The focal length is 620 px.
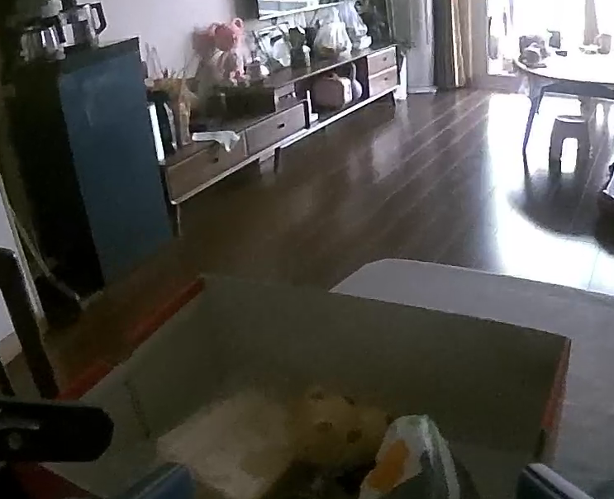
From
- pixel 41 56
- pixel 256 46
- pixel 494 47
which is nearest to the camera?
pixel 41 56

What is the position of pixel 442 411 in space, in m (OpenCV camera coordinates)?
(0.095, 0.114, 0.416)

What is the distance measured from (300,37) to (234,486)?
3498 millimetres

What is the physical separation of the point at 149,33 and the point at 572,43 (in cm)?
300.8

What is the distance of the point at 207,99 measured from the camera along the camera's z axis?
9.905ft

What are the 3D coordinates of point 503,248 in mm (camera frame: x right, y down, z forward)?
(767, -15, 2334)

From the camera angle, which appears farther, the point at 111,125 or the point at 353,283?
the point at 111,125

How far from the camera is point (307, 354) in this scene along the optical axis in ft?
1.490

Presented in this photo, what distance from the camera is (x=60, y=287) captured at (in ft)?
6.890

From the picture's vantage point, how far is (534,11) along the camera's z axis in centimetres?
438.0

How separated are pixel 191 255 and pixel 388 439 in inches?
89.14

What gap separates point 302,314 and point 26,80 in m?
2.042

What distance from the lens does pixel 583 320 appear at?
0.539 metres

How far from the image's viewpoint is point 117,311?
216.7 cm

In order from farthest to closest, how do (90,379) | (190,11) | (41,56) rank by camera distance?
(190,11) > (41,56) > (90,379)

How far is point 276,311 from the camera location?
17.72 inches

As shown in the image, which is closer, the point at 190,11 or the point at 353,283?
the point at 353,283

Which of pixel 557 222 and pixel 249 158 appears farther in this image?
pixel 249 158

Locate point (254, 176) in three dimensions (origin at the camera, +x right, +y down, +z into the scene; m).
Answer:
(-0.287, -0.397, 3.311)

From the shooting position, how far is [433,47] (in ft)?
15.349

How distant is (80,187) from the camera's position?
7.012 ft

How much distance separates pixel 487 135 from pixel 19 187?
2.687 m

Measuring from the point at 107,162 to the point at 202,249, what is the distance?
1.841 feet
